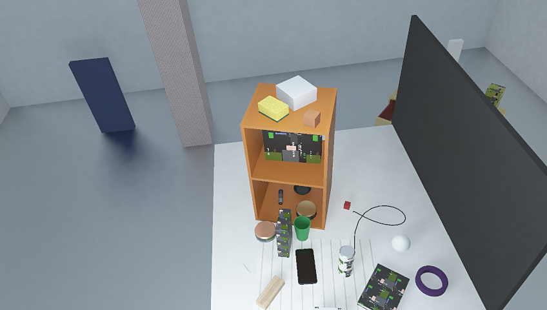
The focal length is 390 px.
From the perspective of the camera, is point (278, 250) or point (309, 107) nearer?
point (309, 107)

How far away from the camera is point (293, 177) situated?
140.0 cm

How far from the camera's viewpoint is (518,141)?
40.11 inches

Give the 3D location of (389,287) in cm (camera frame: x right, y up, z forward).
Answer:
(39.9, -45.4, 133.0)

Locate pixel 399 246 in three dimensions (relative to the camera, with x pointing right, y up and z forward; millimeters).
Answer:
(459, -332, 1405)

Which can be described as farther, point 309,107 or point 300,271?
point 300,271

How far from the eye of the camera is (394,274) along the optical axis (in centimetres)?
136.1

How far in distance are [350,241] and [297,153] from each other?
1.325 ft

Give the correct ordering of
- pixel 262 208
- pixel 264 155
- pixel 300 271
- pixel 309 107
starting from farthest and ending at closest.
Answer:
pixel 262 208, pixel 264 155, pixel 300 271, pixel 309 107

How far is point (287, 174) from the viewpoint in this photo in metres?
1.41

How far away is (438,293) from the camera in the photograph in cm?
129.9

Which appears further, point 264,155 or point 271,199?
point 271,199

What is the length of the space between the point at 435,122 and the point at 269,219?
2.475 ft

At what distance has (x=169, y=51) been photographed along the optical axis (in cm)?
248.2

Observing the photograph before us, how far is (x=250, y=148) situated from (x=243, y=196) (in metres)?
0.39

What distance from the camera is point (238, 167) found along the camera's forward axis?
1.82 metres

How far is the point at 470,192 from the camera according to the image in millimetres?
1284

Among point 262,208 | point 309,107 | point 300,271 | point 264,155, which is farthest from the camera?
point 262,208

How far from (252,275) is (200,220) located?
1172 mm

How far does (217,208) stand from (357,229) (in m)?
0.59

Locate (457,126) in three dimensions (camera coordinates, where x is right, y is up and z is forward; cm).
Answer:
(62.9, 9.6, 132.0)

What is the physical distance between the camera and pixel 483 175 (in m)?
1.20

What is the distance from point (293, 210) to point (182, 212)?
120.5 cm
